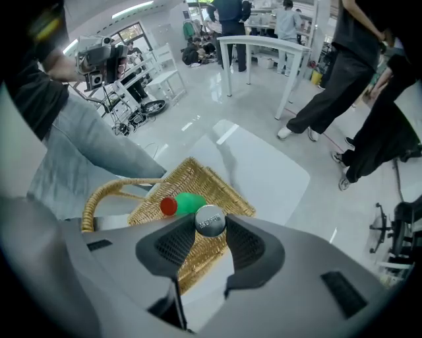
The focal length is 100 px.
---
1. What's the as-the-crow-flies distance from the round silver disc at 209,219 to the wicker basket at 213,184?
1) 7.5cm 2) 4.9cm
1
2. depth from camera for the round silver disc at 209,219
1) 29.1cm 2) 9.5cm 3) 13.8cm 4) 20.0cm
2
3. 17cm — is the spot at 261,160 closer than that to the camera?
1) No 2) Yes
1
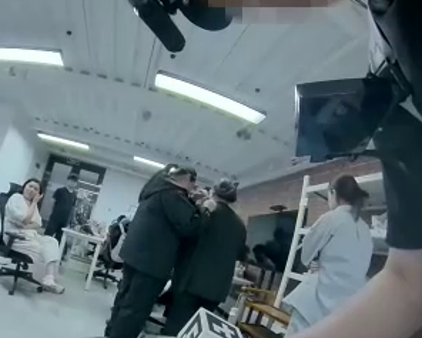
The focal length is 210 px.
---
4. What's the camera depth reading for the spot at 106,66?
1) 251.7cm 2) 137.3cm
1
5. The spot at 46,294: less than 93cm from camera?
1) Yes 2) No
2
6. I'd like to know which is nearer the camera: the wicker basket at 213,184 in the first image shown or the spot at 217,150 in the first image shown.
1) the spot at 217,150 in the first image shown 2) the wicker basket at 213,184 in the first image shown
2
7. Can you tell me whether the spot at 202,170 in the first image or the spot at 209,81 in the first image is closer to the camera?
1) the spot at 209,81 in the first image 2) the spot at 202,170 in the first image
2
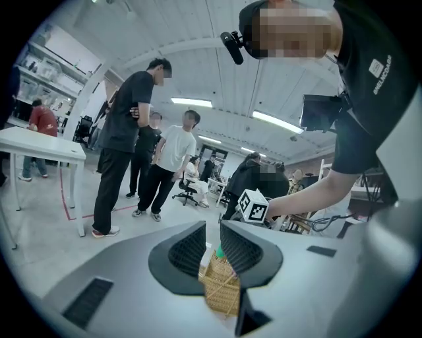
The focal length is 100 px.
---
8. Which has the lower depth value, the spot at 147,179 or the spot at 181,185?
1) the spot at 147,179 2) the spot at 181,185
1
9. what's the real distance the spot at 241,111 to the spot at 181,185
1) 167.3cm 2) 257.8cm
2
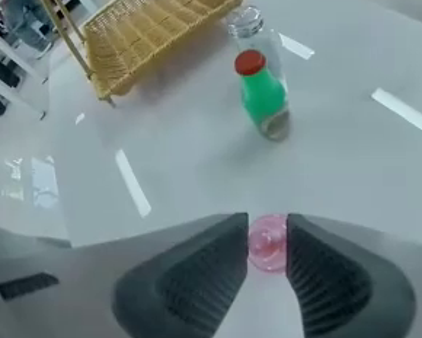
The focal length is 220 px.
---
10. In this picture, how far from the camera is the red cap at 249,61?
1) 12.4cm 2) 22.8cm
1
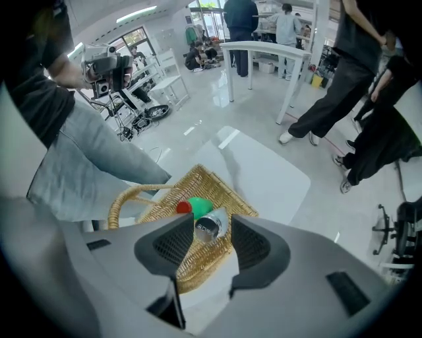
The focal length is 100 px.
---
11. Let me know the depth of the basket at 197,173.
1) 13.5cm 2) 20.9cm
2
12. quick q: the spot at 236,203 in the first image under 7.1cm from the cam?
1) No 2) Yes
1
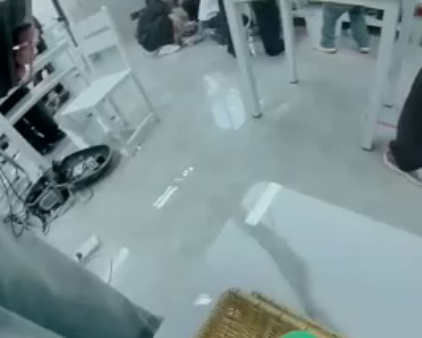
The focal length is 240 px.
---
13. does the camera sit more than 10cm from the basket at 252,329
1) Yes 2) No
1
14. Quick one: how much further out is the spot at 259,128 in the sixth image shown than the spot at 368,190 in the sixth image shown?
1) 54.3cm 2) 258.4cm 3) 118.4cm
1
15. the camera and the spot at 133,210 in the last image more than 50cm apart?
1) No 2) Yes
2
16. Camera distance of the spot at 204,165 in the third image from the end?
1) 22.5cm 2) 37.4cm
1
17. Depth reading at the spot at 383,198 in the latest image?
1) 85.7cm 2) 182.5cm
1
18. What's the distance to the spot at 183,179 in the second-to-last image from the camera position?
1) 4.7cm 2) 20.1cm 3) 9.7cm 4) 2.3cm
2
